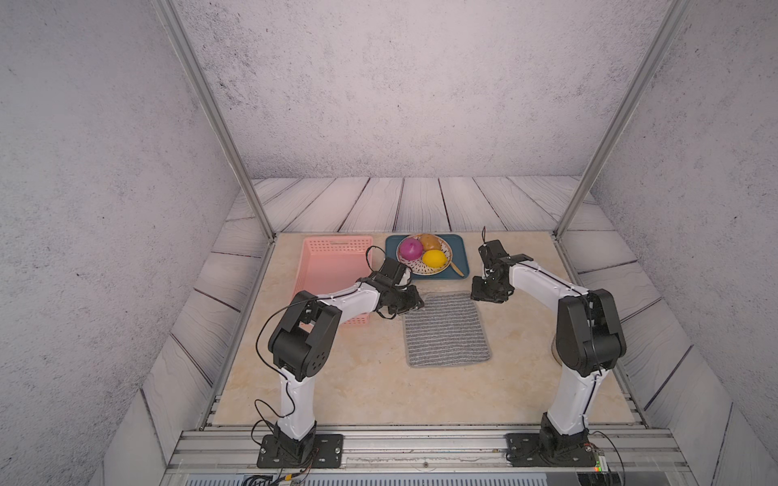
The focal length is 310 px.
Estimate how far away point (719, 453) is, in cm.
65.2
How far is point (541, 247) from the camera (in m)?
1.21
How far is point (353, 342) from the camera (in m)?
0.94
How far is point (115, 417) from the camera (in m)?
0.59
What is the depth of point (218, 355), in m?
0.93
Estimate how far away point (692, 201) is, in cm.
70.6
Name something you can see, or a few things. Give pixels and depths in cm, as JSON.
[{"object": "purple onion", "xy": [411, 249], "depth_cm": 109.5}, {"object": "aluminium base rail", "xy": [622, 450], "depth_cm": 75.5}, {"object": "wooden spoon", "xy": [453, 266], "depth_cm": 112.5}, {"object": "yellow lemon", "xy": [432, 258], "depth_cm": 110.0}, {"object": "brown potato", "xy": [430, 241], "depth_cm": 113.8}]
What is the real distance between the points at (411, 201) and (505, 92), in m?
0.46
